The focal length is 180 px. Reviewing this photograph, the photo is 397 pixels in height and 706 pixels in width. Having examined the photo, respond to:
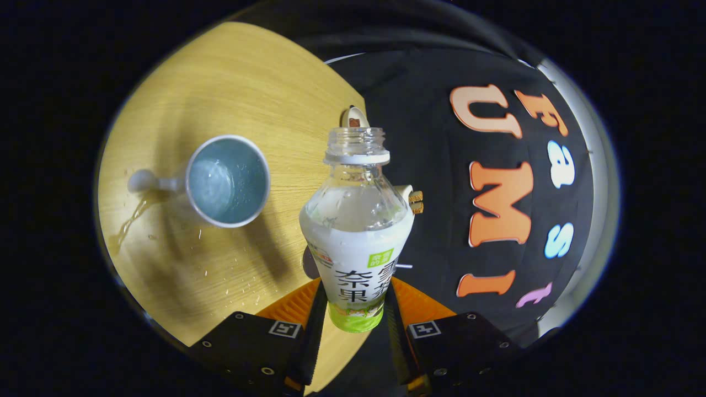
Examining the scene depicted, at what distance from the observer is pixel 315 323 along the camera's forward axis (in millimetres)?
79

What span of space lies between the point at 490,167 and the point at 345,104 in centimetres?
60.1

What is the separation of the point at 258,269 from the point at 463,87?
3.297 ft

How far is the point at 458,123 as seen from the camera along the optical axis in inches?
22.52

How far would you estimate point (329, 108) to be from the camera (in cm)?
45.8

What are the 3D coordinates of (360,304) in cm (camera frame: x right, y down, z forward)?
(0.2, 8.0, 11.0)

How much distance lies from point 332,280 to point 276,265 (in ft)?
0.72

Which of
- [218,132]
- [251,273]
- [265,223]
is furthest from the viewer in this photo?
[265,223]

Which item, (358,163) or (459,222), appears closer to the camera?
(358,163)

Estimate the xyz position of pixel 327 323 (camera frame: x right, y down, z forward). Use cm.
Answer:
(-7.9, 34.7, 36.5)

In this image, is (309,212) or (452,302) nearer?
(309,212)

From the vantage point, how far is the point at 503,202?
0.52 m

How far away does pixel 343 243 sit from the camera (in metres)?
0.08

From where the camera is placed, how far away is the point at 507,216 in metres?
0.52

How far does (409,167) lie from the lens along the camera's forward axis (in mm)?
666

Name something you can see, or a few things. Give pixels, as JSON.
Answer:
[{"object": "wooden table", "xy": [231, 82]}]

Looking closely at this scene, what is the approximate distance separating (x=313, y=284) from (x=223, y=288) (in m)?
0.16

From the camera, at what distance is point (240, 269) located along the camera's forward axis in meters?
0.20
